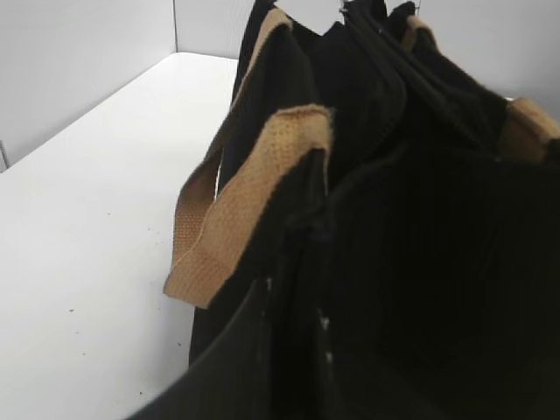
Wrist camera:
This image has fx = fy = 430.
Relative to the camera, the spot at [78, 371] sits at a depth of 22.8 centimetres.
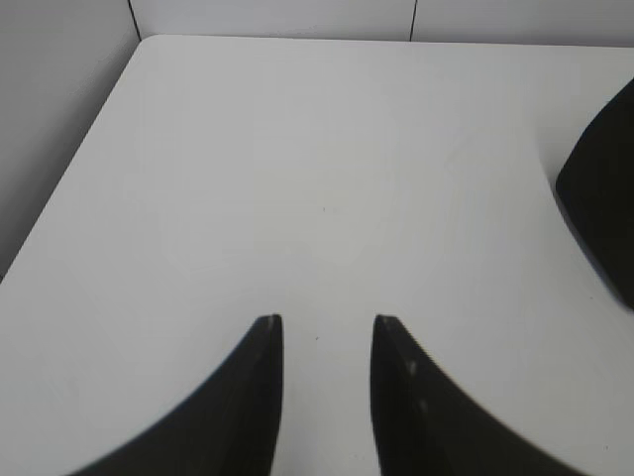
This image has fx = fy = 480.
Relative to the camera, the spot at [256, 53] sits at a depth of 60.5 centimetres.
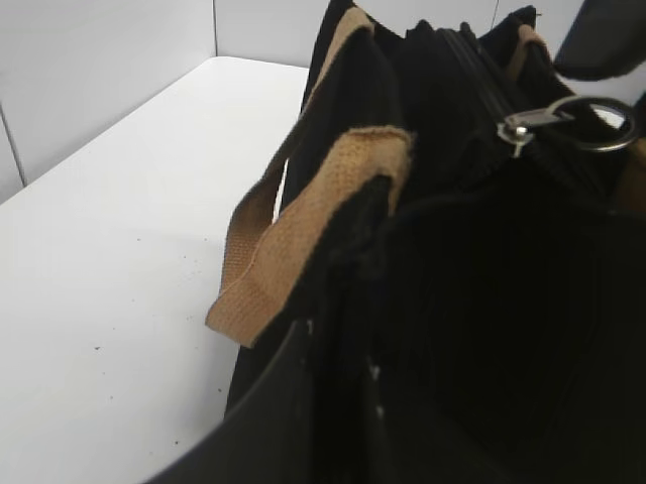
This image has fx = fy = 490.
Relative to the camera, the spot at [284, 82] sits at a depth of 62.1 centimetres.
